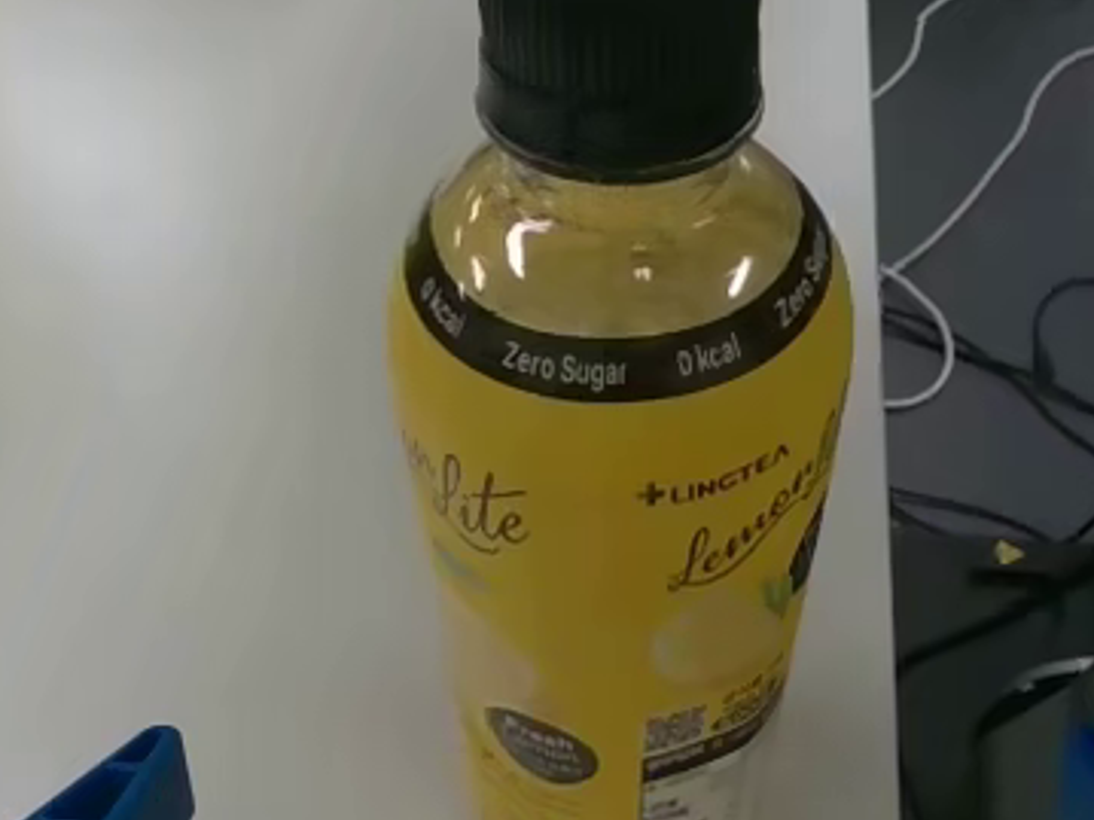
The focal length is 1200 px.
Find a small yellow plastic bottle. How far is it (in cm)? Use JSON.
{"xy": [620, 382], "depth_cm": 13.5}
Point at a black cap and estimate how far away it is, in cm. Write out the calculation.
Position in the image: (604, 16)
Edges: (483, 18), (757, 18)
Size in the image = 757 - 483 = 274 px
Actual size ≈ 2.8 cm
Depth = focal length × actual size / size in the image = 1200 × 2.8 / 274 = 12.3 cm
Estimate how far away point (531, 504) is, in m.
0.147
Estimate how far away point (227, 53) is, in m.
0.487
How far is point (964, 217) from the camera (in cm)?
158.4
